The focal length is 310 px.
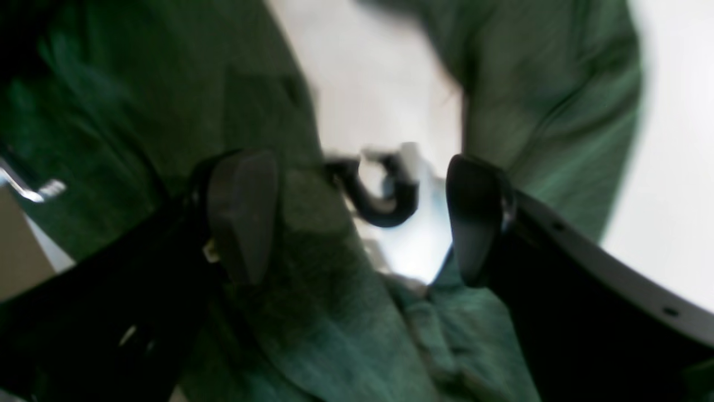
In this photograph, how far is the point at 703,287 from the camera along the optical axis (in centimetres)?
14.5

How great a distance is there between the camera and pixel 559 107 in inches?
5.35

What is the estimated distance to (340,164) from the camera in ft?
0.421

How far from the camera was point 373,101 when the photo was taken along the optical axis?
0.141 metres

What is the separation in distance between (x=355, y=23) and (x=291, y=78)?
3.9 centimetres

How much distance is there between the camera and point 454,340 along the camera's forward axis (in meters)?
0.128

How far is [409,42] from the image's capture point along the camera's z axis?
0.442 feet

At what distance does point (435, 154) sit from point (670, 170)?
107 mm

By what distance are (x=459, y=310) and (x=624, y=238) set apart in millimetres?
90

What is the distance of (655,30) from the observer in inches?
5.10

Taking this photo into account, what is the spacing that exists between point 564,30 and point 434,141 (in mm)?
71

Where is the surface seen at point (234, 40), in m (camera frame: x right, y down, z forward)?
(-0.047, -0.061, 0.115)

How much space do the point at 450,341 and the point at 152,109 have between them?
0.152 metres

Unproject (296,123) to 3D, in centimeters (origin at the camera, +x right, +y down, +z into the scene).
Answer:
(-2.4, -3.1, 12.0)

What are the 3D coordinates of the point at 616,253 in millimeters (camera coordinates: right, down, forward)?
(124, 25, 145)

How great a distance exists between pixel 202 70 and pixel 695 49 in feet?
0.681

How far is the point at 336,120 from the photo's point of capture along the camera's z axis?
140mm

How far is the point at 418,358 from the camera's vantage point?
0.411ft
